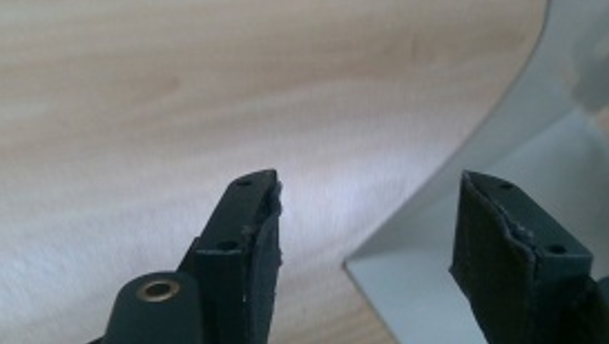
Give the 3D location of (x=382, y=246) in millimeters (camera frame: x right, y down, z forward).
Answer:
(27, 26, 166)

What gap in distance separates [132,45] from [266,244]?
0.417 ft

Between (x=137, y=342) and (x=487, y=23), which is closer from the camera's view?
(x=137, y=342)

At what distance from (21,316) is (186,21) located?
0.120m

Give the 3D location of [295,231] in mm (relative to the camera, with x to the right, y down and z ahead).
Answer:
(-3, 20, 162)

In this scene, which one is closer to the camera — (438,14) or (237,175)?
(237,175)

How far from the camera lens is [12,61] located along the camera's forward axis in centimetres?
17.2

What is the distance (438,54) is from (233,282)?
0.170 m

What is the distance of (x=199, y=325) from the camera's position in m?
0.064

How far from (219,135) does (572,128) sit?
152 mm

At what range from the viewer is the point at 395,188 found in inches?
6.99

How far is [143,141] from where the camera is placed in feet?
0.548

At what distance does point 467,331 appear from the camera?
0.157 meters

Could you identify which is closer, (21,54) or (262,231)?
(262,231)

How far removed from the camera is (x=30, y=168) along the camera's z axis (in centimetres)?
15.5

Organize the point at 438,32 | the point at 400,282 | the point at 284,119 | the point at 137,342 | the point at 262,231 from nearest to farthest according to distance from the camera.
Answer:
1. the point at 137,342
2. the point at 262,231
3. the point at 400,282
4. the point at 284,119
5. the point at 438,32

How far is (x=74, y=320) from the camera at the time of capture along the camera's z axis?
5.41 inches

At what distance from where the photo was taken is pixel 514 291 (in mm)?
73

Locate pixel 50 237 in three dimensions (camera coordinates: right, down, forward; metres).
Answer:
(-0.076, 0.020, 0.147)

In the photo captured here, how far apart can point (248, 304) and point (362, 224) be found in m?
0.096

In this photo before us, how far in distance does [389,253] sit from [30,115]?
12.9 cm

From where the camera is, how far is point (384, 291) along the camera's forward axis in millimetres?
158

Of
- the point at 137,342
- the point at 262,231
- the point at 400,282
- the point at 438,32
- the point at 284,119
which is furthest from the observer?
the point at 438,32
